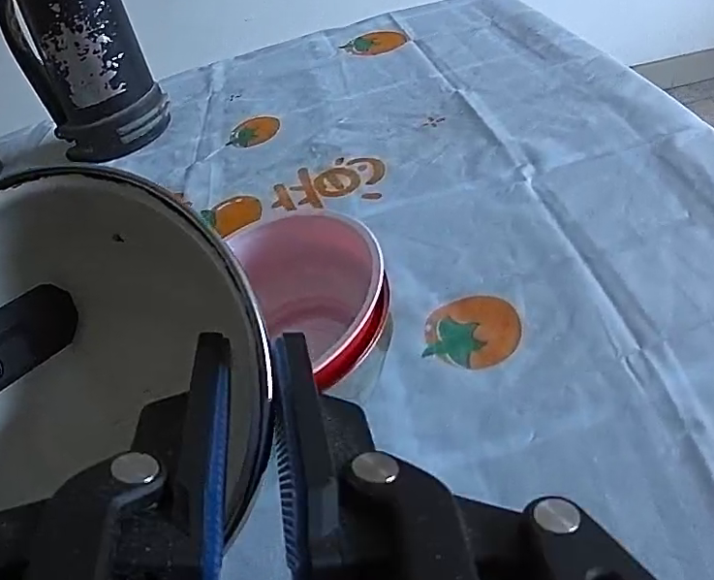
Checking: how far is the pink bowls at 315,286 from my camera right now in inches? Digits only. 12
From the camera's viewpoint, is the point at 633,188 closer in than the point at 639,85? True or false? true
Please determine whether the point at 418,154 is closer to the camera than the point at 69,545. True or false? false
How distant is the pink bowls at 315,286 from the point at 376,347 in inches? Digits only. 3
